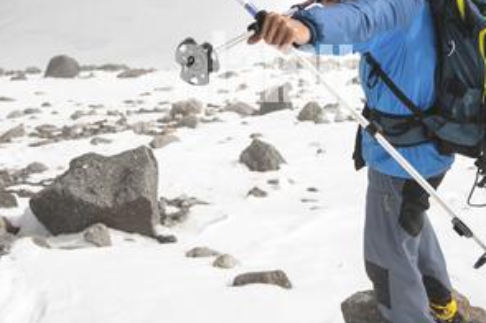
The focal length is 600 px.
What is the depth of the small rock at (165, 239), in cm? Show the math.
Opposite edges: (153, 238), (177, 239)
Real size ≈ 24.9 cm
Size in pixels = sqrt((177 - 153)^2 + (239 - 238)^2) = 24 px
Depth = focal length * real size / size in pixels = 600 * 24.9 / 24 = 622.5 cm
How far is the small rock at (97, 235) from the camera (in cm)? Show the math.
Opposite edges: (82, 236), (111, 236)
Real size ≈ 29.2 cm
Size in pixels = 111 - 82 = 29 px
Depth = focal length * real size / size in pixels = 600 * 29.2 / 29 = 604.1 cm
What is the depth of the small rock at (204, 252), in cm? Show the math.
Opposite edges: (185, 254), (219, 253)
Real size ≈ 33.4 cm
Size in pixels = sqrt((219 - 185)^2 + (254 - 253)^2) = 34 px
Depth = focal length * real size / size in pixels = 600 * 33.4 / 34 = 589.4 cm
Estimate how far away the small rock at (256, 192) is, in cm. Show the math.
Opposite edges: (248, 191), (267, 194)
Real size ≈ 27.4 cm
Size in pixels = sqrt((267 - 248)^2 + (194 - 191)^2) = 19 px
Depth = focal length * real size / size in pixels = 600 * 27.4 / 19 = 865.3 cm
